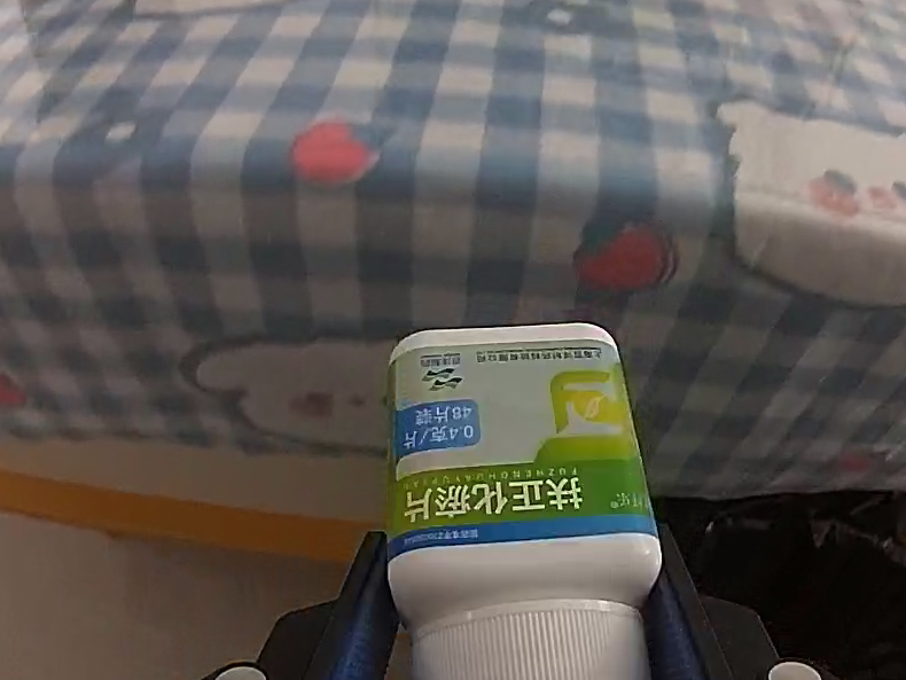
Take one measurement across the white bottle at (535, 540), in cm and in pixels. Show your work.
Actual size ~ 3.9 cm
Opposite edges: (386, 549), (657, 534)
Size in pixels = sqrt((657 - 386)**2 + (549 - 534)**2) = 271 px
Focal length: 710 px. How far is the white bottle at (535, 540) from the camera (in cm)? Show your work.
Depth = focal length * actual size / size in pixels = 710 * 3.9 / 271 = 10.2 cm
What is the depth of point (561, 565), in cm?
9.5
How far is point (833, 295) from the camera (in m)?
0.186
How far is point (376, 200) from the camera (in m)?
0.168
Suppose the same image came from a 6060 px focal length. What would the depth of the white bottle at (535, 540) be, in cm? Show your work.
Depth = focal length * actual size / size in pixels = 6060 * 3.9 / 271 = 87.2 cm
